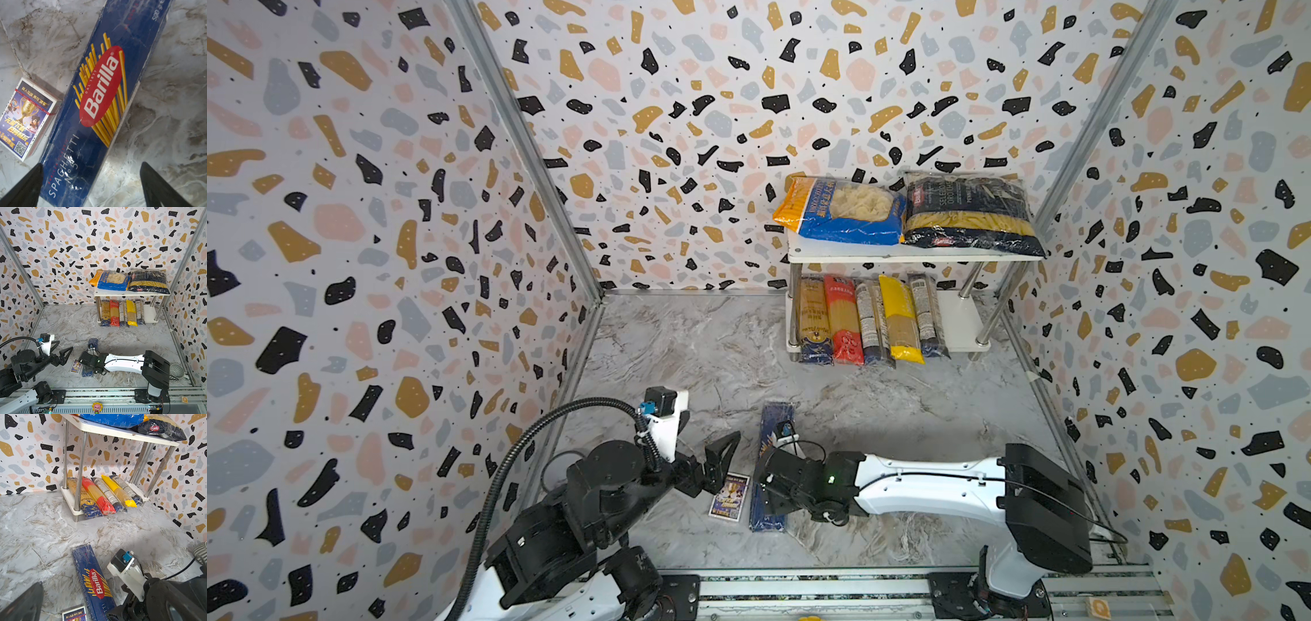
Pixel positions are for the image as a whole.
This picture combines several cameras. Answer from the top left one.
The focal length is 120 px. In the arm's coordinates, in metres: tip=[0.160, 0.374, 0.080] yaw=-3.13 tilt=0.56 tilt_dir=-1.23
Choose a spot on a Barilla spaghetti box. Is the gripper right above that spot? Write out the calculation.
Barilla spaghetti box: pixel (101, 100)
Where the gripper would land: (95, 157)
Error right in the picture ≈ 0.007 m
Error up in the picture ≈ 0.054 m
Picture right, in the arm's axes = (cos(yaw), sin(yaw)) = (cos(-3.13), sin(-3.13)) = (-1.000, -0.012)
Picture up, in the arm's axes = (-sin(yaw), cos(yaw)) = (0.012, -1.000)
Move = error right × picture right + error up × picture up = 0.007 × (-1.000, -0.012) + 0.054 × (0.012, -1.000) = (-0.006, -0.054) m
Goal = tip + move = (0.160, 0.374) + (-0.006, -0.054) = (0.154, 0.320) m
Length of the move = √((-0.006)² + (-0.054)²) = 0.054 m
Lined up (within 0.02 m)? 0.054 ≥ 0.02, so no
